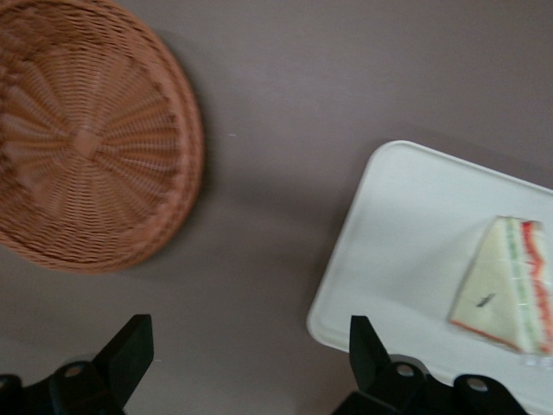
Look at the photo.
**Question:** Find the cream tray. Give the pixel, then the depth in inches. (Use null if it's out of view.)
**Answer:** (406,233), 15.3 inches

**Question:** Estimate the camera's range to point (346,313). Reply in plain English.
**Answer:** The camera is separated from point (346,313) by 16.5 inches.

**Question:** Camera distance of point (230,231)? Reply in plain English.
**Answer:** Relative to the camera, point (230,231) sits at a depth of 16.1 inches.

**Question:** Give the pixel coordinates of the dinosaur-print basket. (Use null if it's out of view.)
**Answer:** null

